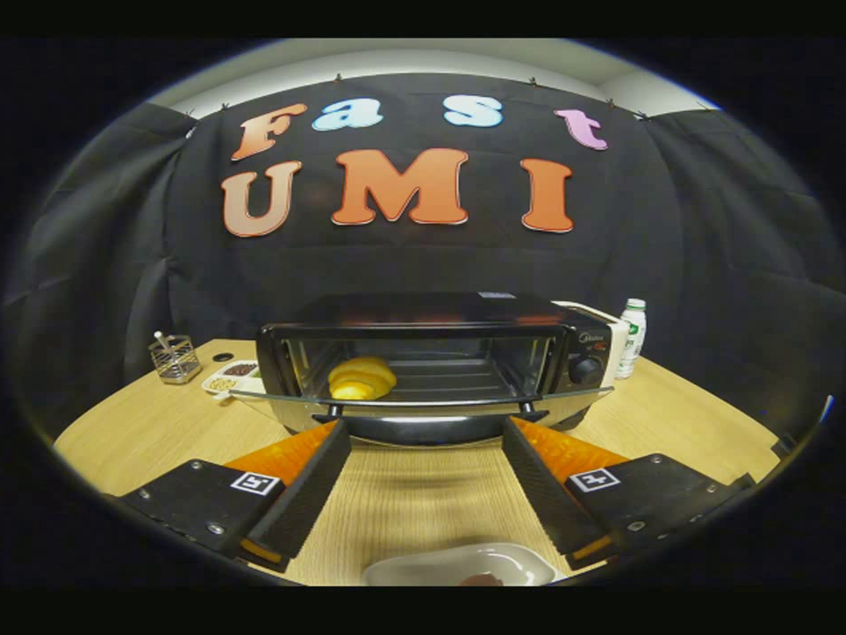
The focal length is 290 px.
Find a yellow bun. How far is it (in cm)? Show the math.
Location: (362, 378)
Opposite edges: (328, 379), (397, 379)
Span in pixels = 397 − 328 = 69 px
Physical span ≈ 7.8 cm
Depth = focal length × physical span ÷ span in pixels = 290 × 7.8 ÷ 69 = 32.8 cm
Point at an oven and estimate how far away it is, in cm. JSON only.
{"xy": [437, 356], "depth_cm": 46.8}
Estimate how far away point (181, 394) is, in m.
0.396
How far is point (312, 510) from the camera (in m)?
0.082
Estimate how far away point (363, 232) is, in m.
0.822
